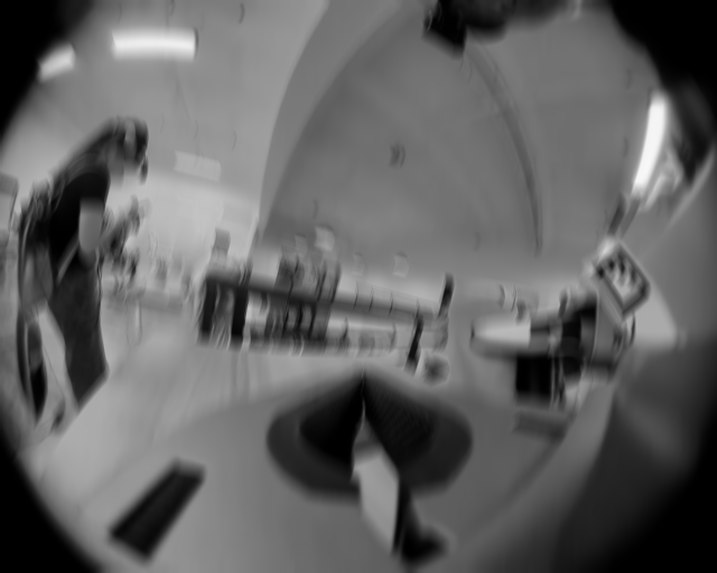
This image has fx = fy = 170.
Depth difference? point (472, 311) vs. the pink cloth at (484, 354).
roughly 3 centimeters

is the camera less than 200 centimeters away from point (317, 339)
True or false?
true

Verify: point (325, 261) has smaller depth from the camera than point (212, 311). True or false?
false

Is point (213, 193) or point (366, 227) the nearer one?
point (213, 193)

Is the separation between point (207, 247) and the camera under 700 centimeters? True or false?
true

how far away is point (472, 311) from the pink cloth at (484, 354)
roughly 5 centimeters

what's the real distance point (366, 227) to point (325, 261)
roughly 248 centimeters

